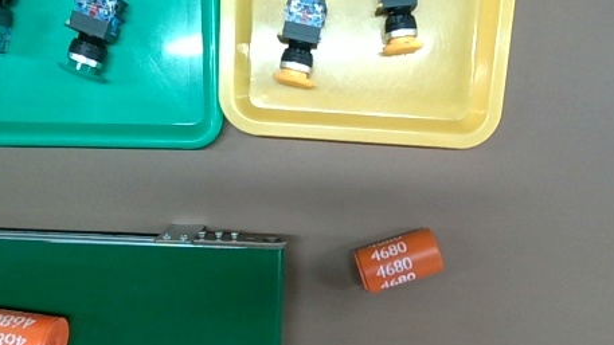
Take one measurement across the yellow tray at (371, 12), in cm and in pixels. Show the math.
Real size ~ 26.3 cm
Edges: (222, 9), (512, 15)
Size in pixels = sqrt((512 - 222)**2 + (15 - 9)**2) = 290 px
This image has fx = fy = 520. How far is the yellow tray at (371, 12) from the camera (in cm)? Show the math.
Depth = focal length * real size / size in pixels = 520 * 26.3 / 290 = 47.2 cm
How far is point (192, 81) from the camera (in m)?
0.495
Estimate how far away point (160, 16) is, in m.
0.483
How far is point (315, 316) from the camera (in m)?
0.548
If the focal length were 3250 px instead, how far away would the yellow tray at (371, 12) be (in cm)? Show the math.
Depth = focal length * real size / size in pixels = 3250 * 26.3 / 290 = 294.7 cm
